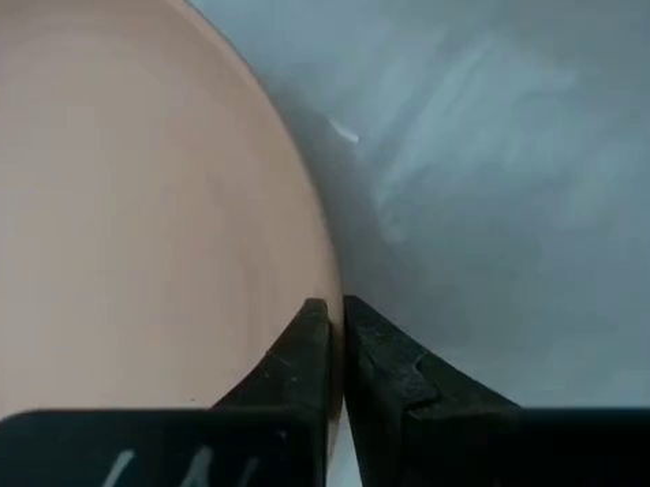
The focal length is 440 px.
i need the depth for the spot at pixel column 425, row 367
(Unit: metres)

0.070 m

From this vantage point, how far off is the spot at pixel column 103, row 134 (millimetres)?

140 mm

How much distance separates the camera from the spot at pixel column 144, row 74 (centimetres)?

12.9 cm

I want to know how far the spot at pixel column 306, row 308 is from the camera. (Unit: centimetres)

9.6 cm

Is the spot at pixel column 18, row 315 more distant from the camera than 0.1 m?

yes

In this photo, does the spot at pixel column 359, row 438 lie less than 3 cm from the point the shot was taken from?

no

